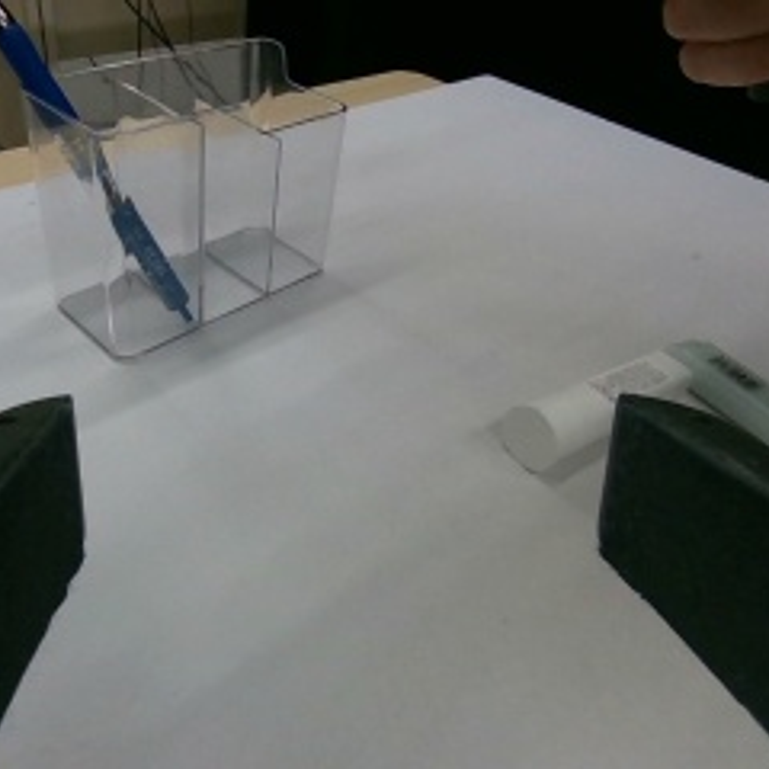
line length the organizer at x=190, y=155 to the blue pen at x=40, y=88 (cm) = 6
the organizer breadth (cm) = 13
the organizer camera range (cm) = 26
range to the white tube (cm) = 26
